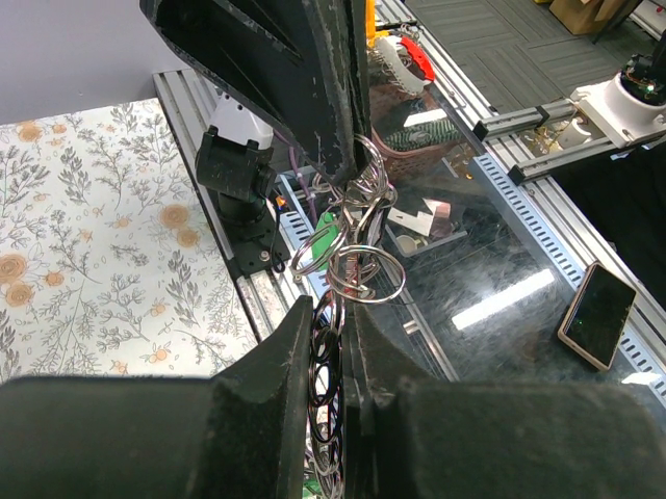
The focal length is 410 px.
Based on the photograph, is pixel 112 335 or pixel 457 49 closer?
pixel 112 335

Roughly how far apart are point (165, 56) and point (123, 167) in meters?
0.227

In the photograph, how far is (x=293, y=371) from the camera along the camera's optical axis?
0.081 metres

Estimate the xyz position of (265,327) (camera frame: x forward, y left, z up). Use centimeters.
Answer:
(51.0, 8.8, -9.2)

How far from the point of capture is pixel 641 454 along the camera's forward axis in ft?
0.099

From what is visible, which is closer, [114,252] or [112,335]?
[112,335]

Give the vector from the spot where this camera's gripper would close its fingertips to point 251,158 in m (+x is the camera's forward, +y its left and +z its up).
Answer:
(0.296, 0.089, 0.125)

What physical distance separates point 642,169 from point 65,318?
3.460 ft

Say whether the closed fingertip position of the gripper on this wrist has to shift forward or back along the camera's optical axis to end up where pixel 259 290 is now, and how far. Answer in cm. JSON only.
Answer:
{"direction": "forward", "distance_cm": 38.3}

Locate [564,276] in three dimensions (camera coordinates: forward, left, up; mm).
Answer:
(635, -362, -33)

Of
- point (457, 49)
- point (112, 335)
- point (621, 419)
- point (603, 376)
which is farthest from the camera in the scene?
point (457, 49)

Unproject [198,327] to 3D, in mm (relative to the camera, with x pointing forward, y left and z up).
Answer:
(495, 168, -89)

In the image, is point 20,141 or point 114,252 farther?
point 20,141

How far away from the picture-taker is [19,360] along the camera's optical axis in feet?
1.453

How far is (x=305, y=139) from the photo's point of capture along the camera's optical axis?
0.420 ft

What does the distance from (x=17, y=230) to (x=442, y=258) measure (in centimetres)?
58.0

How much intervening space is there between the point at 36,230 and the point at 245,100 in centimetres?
52.8

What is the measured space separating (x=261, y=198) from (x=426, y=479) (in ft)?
1.589

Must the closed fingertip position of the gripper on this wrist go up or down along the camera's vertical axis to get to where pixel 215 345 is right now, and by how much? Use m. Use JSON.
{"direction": "down", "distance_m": 0.091}

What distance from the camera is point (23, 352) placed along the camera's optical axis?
0.447m

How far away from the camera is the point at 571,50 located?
2581mm

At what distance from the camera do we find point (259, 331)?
0.507 metres

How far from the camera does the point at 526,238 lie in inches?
25.99

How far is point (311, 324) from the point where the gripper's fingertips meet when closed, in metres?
0.025

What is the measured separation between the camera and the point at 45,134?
593 millimetres

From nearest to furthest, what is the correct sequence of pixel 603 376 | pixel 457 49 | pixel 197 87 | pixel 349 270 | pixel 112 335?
pixel 349 270
pixel 112 335
pixel 603 376
pixel 197 87
pixel 457 49

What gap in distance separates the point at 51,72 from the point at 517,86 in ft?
7.604
